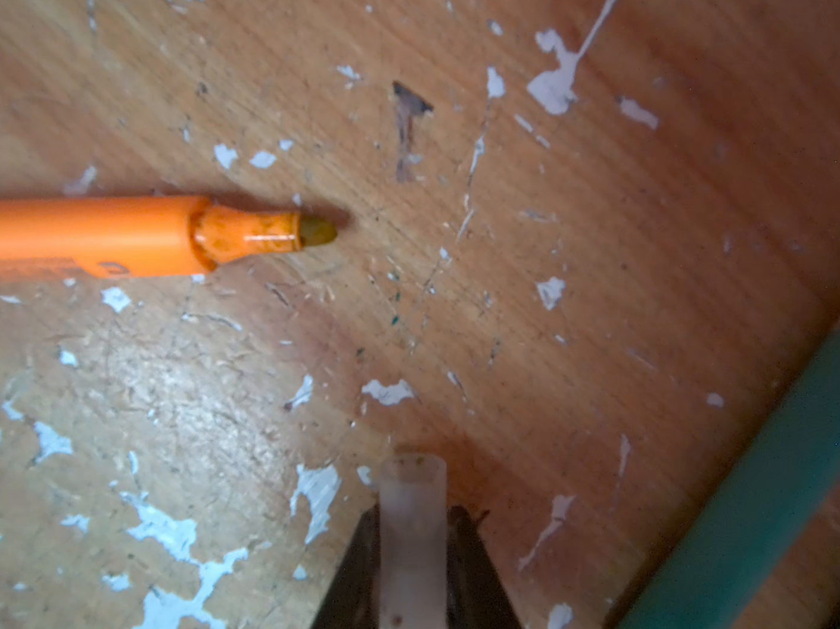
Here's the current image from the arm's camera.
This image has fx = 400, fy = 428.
Prompt: what's the forward distance to the orange pen at (x=12, y=252) from the fingertips along the approach axis
Tell me briefly.
Response: Something like 1.1 cm.

Prompt: Does the orange pen at (x=12, y=252) lie on the left-hand or right-hand side of the gripper? Tell me briefly.
Response: Looks like left.

Prompt: Give me the side offset to the pen cap at (x=421, y=487), measured from the fingertips. Reply in plain English.
Response: 0.3 cm to the right to line up with the pen cap at (x=421, y=487).

Prompt: How far is the fingertip position from the teal pen at (x=655, y=626)? Tell me briefly.
Response: About 6.3 cm straight-line.

Prompt: In this picture, how far from the camera is the pen cap at (x=421, y=487)? Tell me briefly.
Response: Its depth is about 8.8 cm.

Prompt: Teleop check: in the wrist view, should I jog up or down to line up with the pen cap at (x=421, y=487), and how far? Tell me briefly.
Response: Move 1.3 cm up.

